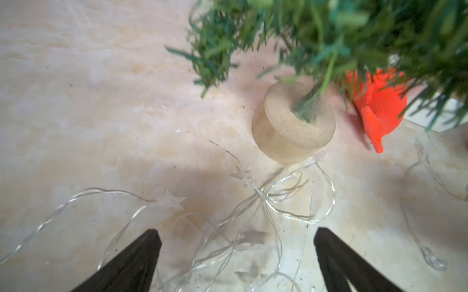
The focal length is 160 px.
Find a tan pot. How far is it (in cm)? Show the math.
Position in the image: (288, 139)
Edge pixels: (267, 90), (314, 153)
Apparent span = √((314 − 267)² + (153 − 90)²) = 79 px
True span ≈ 8.8 cm
Distance from the camera = focal length × true span ÷ apparent span = 160 × 8.8 ÷ 79 = 17.8 cm
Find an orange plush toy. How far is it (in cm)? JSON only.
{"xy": [381, 104], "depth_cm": 25.3}
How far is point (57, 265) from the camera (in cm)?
13.6
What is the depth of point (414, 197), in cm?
24.4
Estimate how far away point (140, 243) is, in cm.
8.5
